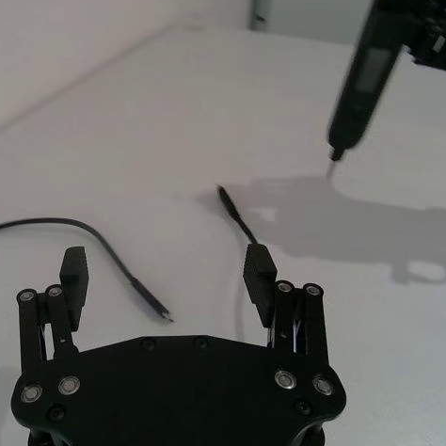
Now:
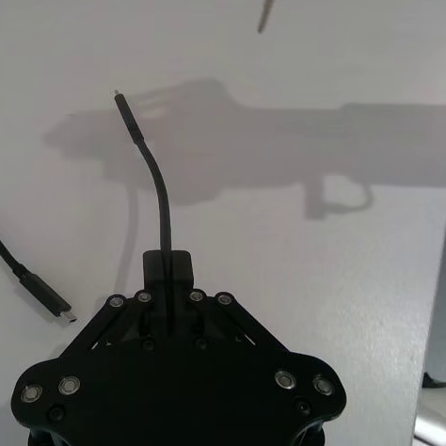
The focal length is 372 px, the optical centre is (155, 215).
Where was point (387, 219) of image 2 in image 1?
out of view
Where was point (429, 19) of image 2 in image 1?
out of view
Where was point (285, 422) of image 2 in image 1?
on the gripper
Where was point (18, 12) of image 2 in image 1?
[145, 122]
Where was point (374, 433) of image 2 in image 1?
out of view
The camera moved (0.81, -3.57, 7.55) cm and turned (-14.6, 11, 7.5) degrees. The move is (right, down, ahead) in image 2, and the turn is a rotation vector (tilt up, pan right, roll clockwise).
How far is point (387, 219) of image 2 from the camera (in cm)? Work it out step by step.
Match in image 1: out of view, so can't triangulate
Depth by eye ≈ 23.8 cm
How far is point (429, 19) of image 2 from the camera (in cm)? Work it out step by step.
Match in image 1: out of view, so can't triangulate
Depth by eye ≈ 36.8 cm
